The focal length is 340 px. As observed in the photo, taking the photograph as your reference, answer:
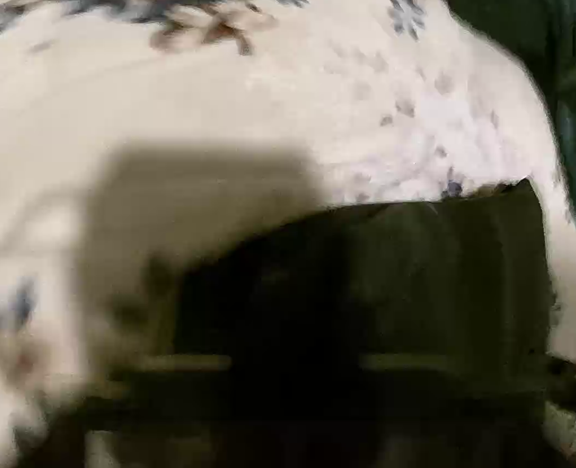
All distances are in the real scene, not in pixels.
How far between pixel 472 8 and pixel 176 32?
1.206ft

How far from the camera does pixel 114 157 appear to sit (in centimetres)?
13.3

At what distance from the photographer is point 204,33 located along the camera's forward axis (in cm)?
16.9

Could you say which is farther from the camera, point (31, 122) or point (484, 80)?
point (484, 80)

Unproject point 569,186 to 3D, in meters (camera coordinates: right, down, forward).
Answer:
(0.368, -0.053, 0.323)

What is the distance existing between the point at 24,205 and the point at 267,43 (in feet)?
0.54

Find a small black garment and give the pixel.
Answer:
(360,276)

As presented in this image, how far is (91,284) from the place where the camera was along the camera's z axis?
11.9 cm

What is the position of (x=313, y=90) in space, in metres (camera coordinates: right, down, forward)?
(0.015, -0.086, 0.190)

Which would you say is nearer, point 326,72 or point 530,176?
point 326,72

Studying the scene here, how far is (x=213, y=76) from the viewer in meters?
0.16

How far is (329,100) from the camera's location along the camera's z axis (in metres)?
0.19

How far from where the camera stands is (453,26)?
0.30 metres

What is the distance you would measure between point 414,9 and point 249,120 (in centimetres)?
25.4

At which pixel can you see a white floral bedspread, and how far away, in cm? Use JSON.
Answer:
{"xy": [179, 84], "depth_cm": 15.5}

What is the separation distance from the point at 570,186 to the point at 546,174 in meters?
0.07

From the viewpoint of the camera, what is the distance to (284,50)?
0.19 meters

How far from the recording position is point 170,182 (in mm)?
143

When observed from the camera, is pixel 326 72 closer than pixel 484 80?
Yes
